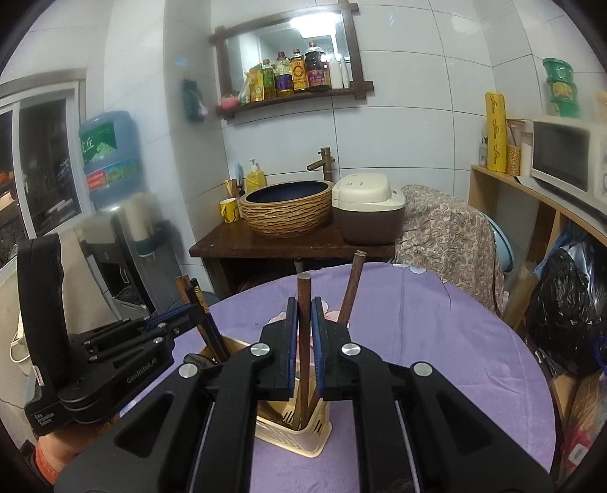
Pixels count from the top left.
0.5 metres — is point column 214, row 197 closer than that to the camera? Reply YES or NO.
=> NO
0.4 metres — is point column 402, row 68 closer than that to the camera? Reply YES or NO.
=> NO
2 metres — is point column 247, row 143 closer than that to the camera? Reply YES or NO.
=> YES
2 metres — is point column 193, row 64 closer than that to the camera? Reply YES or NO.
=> YES
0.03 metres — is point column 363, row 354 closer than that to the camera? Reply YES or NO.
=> NO
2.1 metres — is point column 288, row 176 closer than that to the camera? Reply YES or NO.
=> YES
